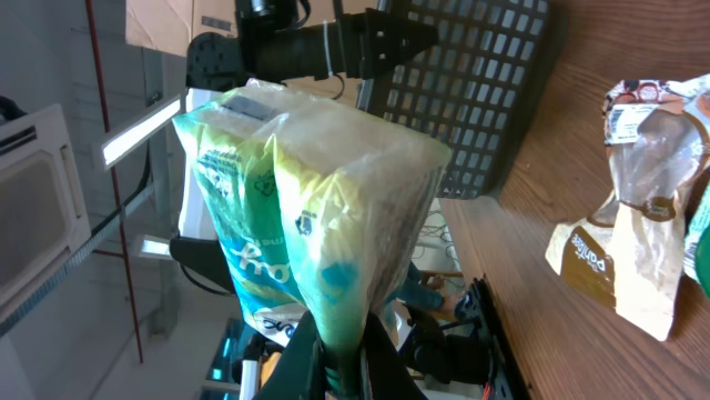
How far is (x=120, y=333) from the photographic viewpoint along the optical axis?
14.080 feet

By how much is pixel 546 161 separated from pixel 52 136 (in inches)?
100.34

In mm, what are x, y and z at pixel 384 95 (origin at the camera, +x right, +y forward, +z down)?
(50, 548, -157)

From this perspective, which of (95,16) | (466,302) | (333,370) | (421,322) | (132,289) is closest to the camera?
(333,370)

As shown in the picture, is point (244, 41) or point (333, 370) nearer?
point (333, 370)

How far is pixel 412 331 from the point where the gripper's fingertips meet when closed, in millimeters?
425

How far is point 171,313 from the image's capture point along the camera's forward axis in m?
4.503

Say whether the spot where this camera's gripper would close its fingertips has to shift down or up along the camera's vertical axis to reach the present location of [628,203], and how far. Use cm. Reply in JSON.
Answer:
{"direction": "up", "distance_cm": 3.0}

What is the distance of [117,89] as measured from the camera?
3.436m

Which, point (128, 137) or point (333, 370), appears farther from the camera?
point (128, 137)

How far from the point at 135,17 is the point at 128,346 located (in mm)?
4571

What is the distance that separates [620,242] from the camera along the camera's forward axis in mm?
303

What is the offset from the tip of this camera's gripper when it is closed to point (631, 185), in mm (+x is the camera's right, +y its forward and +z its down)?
(246, 218, -47)

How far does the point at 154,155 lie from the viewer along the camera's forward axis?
3886 mm

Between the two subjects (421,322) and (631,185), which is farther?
(421,322)

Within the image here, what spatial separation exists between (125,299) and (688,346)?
5.000m

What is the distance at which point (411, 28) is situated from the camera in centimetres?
37.1

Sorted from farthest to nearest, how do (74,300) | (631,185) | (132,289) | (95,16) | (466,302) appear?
(132,289) > (74,300) > (95,16) > (466,302) > (631,185)

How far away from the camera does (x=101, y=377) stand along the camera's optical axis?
378.7 cm

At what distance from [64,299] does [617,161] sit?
173.26 inches

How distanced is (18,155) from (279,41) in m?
2.214

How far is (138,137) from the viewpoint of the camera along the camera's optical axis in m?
2.844

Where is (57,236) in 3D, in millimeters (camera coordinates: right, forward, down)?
(-1874, 2268, 238)

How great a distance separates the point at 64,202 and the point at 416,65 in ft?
8.544

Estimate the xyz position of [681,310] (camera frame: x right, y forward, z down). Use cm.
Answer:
(26.9, 29.1, 9.1)

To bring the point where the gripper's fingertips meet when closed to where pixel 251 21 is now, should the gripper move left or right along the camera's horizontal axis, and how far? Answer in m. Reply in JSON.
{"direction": "left", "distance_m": 0.114}

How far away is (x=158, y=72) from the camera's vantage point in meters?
3.550
